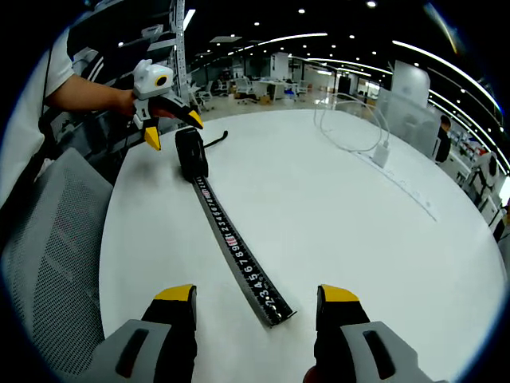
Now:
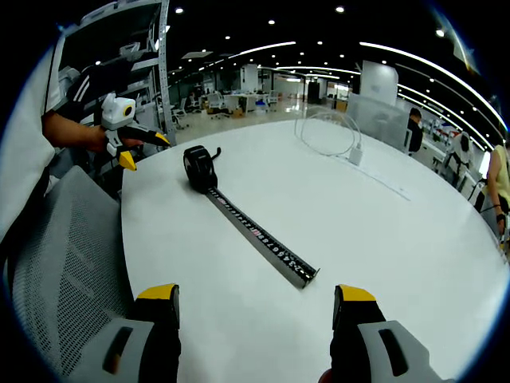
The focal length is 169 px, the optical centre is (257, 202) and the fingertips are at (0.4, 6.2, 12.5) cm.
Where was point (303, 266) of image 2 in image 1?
[277, 301]
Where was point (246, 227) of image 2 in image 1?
[221, 232]
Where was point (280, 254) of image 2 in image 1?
[252, 276]
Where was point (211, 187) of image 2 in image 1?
[200, 175]
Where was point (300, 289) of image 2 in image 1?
[267, 327]
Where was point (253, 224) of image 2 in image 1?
[231, 229]
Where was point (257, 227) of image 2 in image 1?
[235, 234]
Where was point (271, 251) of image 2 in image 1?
[241, 271]
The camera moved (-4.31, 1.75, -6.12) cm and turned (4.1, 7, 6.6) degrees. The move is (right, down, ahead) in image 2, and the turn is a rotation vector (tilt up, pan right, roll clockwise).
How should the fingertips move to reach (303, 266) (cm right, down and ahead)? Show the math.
Match in image 1: (277, 301)
Lens distortion: too large to triangulate
Estimated depth ≈ 18.7 cm
Right of the camera ≈ 5.5 cm
Down from the camera ≈ 7.7 cm
From the fingertips = (right, down, depth) − fingertips = (5.5, 7.7, 18.7) − (0.4, 6.2, 12.5) = (5.1, 1.5, 6.2) cm
If I closed now, would that point be between the fingertips? no
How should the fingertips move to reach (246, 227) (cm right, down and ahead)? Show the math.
Match in image 1: (221, 232)
Lens distortion: small
Without the rotation = (221, 232) rotated by (-4.1, -7, -6.6) degrees = (203, 251)
Parallax in x = 203 − 246 = -43 px
Pixels from centre = 203 − 257 = -54 px
Depth = (focal length × move right − pixels from centre × move ahead) / parallax = (169 × (-4.31) − (-54) × (-6.12)) / (-43) = (-728.39 − 330.48) / (-43) = -1058.87 / (-43) = 24.6 cm
Right of the camera = (x − centre x) × depth / focal length = (246 − 257) × 24.6 / 169 = -1.6 cm
Down from the camera = (y − centre y) × depth / focal length = (227 − 202) × 24.6 / 169 = 3.6 cm
From the fingertips = (right, down, depth) − fingertips = (-1.6, 3.6, 24.6) − (0.4, 6.2, 12.5) = (-2.0, -2.6, 12.1) cm
If I closed now, would that point be between the fingertips? no
